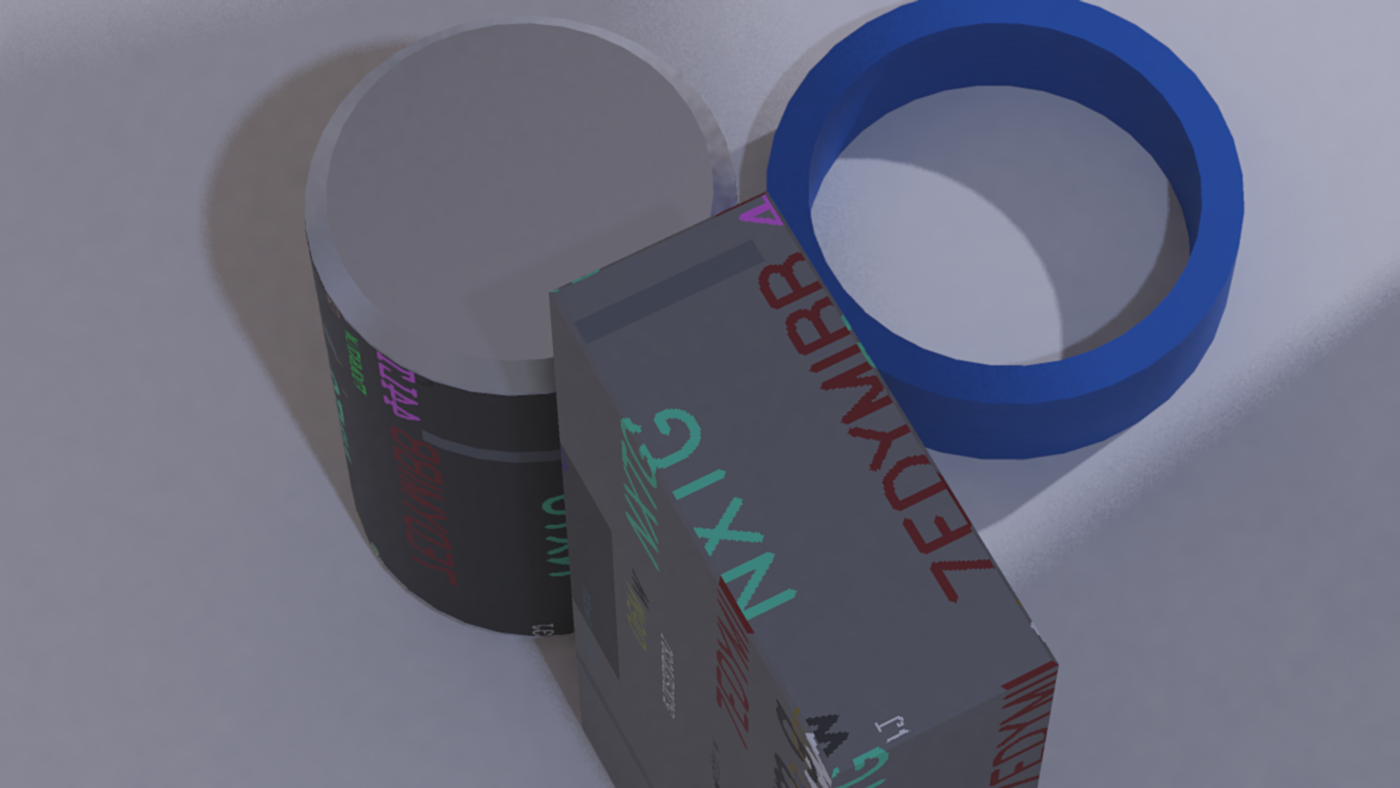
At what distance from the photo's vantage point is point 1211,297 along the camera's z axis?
82.2 centimetres

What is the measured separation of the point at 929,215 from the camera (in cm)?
85.7

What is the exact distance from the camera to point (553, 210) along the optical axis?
0.73m

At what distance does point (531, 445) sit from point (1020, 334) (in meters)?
0.14

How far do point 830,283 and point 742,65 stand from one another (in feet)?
0.23

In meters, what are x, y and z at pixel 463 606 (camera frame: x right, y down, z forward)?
(-0.044, 0.040, 0.806)

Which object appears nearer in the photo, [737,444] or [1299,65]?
[737,444]

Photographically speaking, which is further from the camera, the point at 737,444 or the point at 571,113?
the point at 571,113

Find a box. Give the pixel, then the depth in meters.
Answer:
(772, 540), 0.634 meters

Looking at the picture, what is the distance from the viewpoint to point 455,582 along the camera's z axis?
797 millimetres

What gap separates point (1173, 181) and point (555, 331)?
23.0 cm

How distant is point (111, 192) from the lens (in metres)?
0.86

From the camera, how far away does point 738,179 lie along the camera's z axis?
861mm

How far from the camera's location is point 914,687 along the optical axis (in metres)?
0.62

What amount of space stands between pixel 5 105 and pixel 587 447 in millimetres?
236

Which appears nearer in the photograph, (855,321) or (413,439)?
(413,439)

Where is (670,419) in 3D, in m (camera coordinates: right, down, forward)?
(-0.004, 0.004, 0.643)

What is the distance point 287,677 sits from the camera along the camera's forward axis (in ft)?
2.67
